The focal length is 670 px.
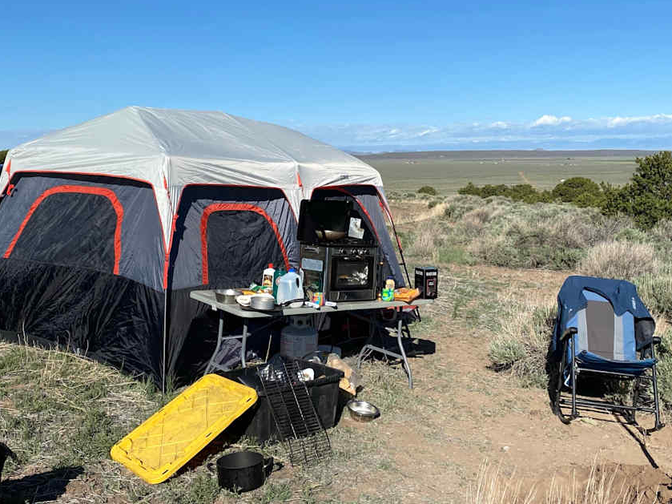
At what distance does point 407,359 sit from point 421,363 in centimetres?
37

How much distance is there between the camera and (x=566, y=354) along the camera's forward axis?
6577mm

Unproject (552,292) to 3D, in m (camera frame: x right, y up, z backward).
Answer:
(3.48, -0.64, -11.17)

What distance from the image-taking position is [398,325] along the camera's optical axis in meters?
6.65

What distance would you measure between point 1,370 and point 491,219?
49.9 ft

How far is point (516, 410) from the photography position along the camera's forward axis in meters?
6.47

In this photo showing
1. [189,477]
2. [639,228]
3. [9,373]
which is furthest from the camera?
[639,228]

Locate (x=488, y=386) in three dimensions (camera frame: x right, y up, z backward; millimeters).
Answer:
(1554, -1371, -7059)

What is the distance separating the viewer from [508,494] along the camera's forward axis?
4546mm

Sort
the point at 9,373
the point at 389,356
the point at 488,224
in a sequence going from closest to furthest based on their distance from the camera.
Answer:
the point at 9,373
the point at 389,356
the point at 488,224

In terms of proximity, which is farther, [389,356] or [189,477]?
[389,356]

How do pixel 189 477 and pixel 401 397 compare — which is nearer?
pixel 189 477

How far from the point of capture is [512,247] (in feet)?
47.7

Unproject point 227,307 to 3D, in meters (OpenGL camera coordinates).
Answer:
(-0.95, -0.48, -5.77)

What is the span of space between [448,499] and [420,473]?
402 mm

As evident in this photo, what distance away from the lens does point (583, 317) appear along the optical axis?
6.84m

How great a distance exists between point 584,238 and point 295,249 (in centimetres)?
936

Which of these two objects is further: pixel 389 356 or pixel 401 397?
pixel 389 356

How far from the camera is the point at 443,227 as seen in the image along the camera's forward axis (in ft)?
63.4

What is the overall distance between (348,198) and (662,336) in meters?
3.68

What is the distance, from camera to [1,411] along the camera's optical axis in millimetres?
5360

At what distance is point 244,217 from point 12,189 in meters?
2.95

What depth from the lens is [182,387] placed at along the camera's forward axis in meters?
6.15
